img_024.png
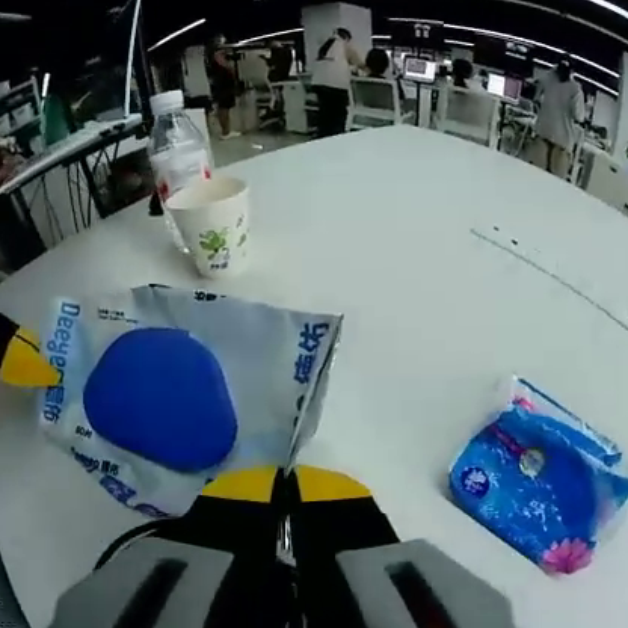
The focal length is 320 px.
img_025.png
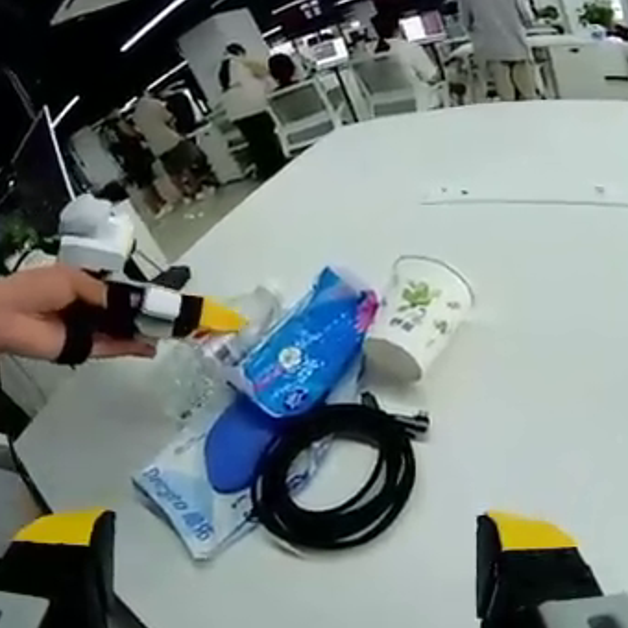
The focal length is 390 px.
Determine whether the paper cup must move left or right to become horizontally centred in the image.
Left.
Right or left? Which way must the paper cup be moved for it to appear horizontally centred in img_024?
Right.
